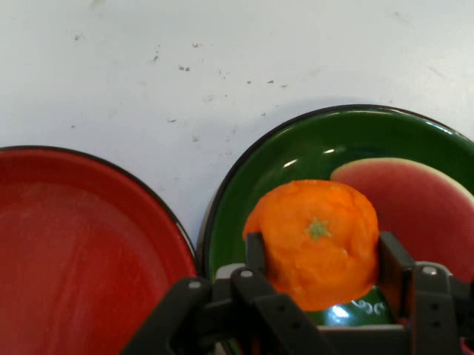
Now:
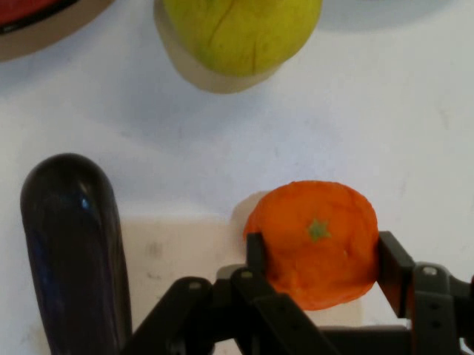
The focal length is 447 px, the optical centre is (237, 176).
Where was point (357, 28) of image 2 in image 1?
out of view
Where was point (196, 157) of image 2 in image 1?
out of view
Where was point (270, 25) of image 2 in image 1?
out of view
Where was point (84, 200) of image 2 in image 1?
out of view
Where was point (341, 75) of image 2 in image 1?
out of view
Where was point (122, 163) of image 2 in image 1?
out of view
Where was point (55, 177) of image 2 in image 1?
out of view
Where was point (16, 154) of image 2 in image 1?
out of view
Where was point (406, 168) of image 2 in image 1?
out of view
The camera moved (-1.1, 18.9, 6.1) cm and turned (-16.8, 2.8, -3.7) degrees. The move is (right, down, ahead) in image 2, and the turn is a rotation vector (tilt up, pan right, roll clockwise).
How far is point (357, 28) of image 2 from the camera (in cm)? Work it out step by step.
Same point in image 1: out of view, so can't triangulate
Depth ≈ 26.1 cm
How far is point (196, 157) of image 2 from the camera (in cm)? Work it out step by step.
Same point in image 1: out of view, so can't triangulate
Depth ≈ 25.0 cm
